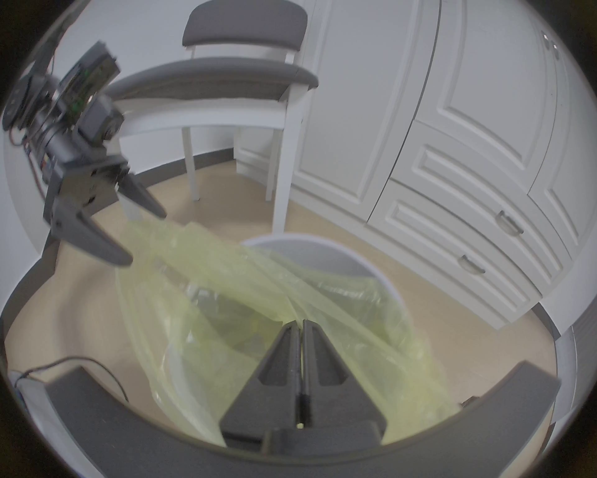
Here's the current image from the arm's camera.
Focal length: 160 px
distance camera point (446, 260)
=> About 16.8 inches
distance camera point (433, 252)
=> About 17.6 inches
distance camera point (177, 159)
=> About 29.0 inches
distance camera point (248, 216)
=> About 24.1 inches
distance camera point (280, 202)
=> About 12.1 inches
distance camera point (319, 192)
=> About 24.7 inches
